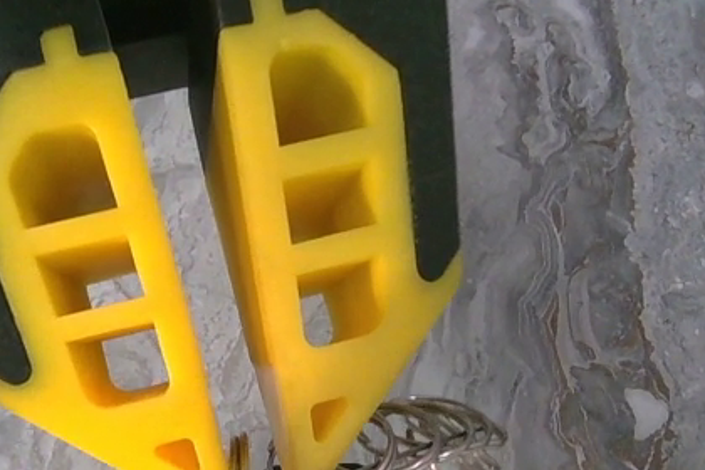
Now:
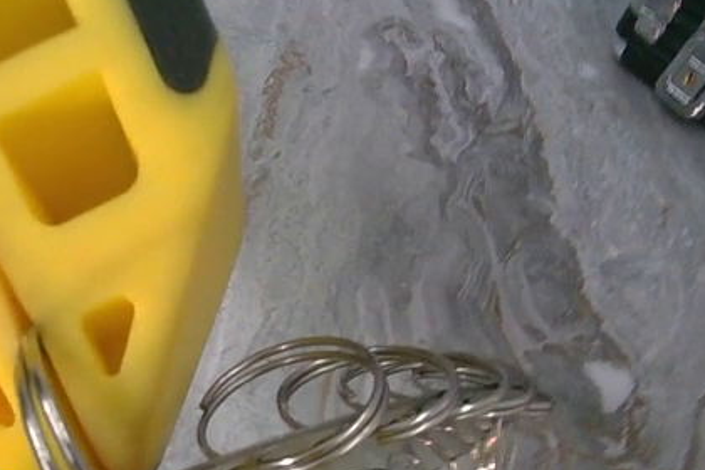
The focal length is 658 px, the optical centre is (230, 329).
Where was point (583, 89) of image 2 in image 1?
[686, 109]
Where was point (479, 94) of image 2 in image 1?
[580, 97]
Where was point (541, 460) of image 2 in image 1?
out of view
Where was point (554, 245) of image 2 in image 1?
[622, 267]
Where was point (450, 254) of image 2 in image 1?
[520, 258]
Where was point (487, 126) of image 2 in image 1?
[582, 132]
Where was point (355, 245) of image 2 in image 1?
hidden
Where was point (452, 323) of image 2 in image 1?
[508, 327]
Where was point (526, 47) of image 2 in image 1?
[638, 54]
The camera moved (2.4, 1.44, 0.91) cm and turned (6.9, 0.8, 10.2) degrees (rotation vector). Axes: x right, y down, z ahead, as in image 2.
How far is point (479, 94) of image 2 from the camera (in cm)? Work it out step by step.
Match in image 1: (580, 97)
Lens distortion: small
Corrected for the turn = (580, 97) rotated by (-6.9, -0.8, -10.2) degrees = (518, 130)
Parallax in x = 518 - 479 = 39 px
Pixels from centre = 518 - 230 = 288 px
Depth = (focal length × move right - pixels from centre × move ahead) / parallax = (658 × 2.4 - 288 × 0.91) / 39 = (1579.2 - 262.08) / 39 = 1317.12 / 39 = 33.8 cm
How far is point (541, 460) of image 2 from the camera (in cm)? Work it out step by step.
Match in image 1: out of view, so can't triangulate
Depth by eye ≈ 24.5 cm
